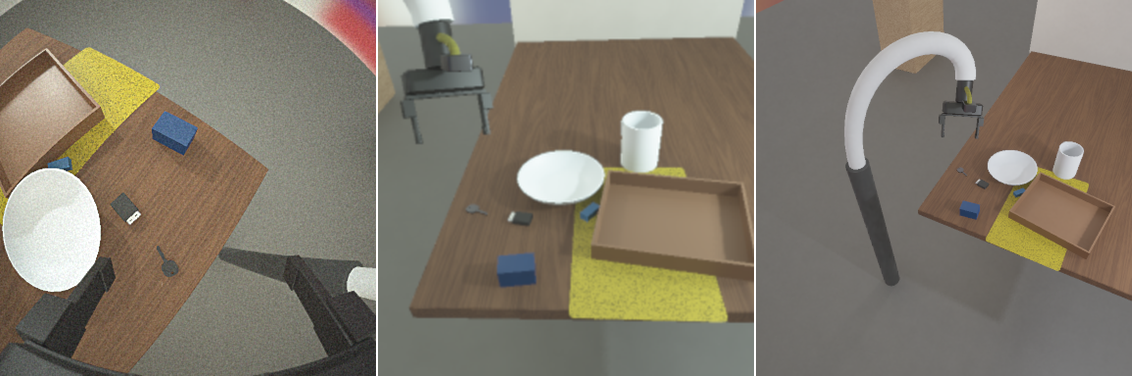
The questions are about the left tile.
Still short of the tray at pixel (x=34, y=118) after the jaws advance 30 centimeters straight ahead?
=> No
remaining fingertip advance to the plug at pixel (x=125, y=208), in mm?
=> 163 millimeters
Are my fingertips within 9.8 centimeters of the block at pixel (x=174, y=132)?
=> No
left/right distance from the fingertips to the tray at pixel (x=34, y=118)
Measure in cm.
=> Left 31.4 centimeters
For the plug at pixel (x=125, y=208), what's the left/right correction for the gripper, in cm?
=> Left 10.4 centimeters
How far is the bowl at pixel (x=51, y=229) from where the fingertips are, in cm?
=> 26.7 centimeters
